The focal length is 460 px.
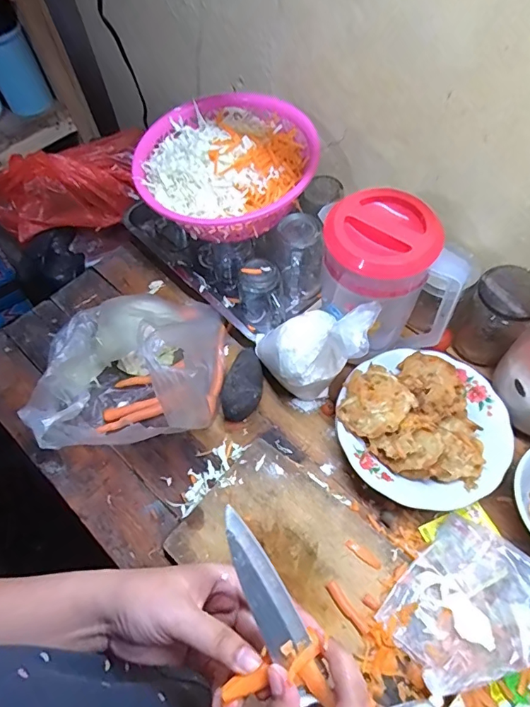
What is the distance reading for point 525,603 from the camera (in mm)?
486

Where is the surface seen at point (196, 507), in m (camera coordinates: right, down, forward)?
(-0.084, 0.190, 0.576)

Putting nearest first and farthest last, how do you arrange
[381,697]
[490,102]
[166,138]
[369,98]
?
[381,697]
[490,102]
[369,98]
[166,138]

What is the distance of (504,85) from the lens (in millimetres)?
496

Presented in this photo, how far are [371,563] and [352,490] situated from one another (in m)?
0.09

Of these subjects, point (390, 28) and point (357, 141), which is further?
point (357, 141)

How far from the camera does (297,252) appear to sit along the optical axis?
66.2 centimetres

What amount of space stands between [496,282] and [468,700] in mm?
460

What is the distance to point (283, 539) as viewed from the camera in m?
0.55

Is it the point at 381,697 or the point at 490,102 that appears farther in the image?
the point at 490,102

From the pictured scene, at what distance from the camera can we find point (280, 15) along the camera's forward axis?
653mm

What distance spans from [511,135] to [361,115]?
0.21 metres

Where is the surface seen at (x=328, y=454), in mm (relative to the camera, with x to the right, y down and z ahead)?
(85, 135, 621)

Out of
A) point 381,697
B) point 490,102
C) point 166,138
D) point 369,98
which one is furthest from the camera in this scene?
point 166,138

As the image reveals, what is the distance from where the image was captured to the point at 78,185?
2.663 ft

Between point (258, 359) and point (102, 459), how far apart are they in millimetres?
249

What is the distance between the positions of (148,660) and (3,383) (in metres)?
0.49

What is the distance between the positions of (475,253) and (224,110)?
1.441 ft

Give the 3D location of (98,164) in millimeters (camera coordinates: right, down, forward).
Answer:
(-300, -340, 837)

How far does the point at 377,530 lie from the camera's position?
0.56m

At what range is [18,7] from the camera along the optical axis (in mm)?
982

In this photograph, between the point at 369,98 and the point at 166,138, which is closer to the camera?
the point at 369,98

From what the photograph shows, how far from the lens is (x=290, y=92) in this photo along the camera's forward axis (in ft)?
2.38
